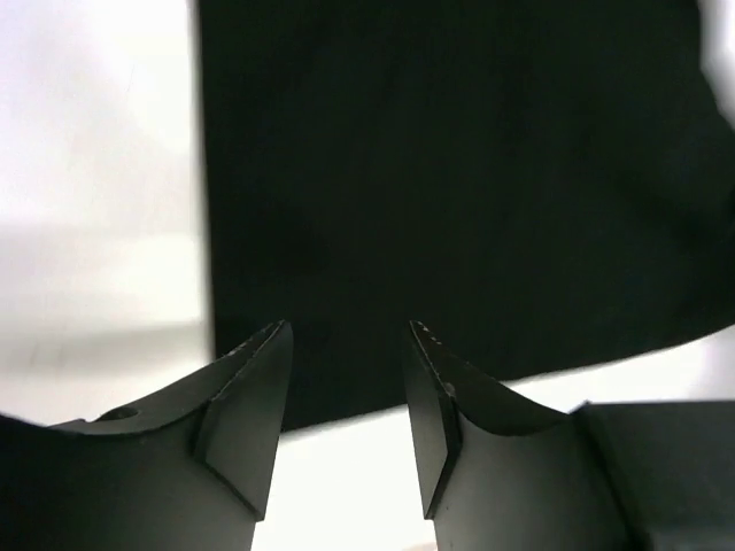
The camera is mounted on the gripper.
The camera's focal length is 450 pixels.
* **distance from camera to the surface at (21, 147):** 0.136 m
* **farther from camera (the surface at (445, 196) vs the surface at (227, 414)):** the surface at (445, 196)
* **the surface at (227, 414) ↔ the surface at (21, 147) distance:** 0.115 m
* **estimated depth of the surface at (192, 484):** 0.068 m
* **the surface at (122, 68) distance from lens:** 0.142 m
